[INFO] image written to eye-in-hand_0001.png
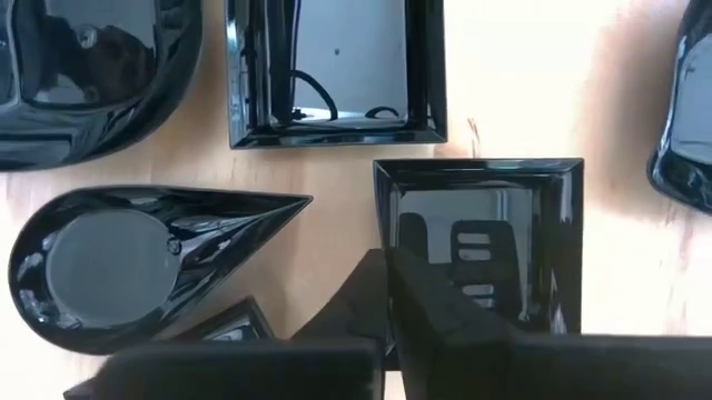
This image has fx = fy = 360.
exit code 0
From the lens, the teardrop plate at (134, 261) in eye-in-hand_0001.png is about 0.106 m away.
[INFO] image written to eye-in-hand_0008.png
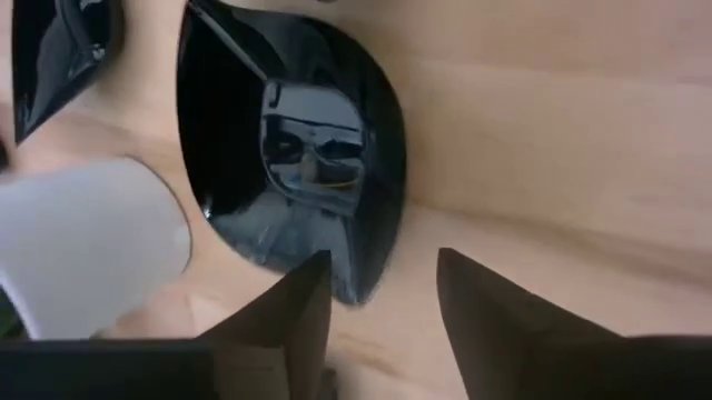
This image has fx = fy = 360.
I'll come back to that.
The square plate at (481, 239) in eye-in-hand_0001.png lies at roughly 0.110 m from the camera.
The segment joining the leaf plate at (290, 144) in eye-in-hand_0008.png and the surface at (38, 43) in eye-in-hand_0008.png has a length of 0.134 m.
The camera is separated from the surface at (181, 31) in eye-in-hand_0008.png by 0.112 m.
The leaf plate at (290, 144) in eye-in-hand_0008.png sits 0.119 m from the camera.
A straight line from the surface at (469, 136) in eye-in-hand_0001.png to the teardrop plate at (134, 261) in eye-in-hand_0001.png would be 0.112 m long.
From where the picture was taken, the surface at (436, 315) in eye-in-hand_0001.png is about 0.067 m away.
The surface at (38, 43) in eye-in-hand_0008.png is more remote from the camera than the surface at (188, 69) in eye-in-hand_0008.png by 0.040 m.
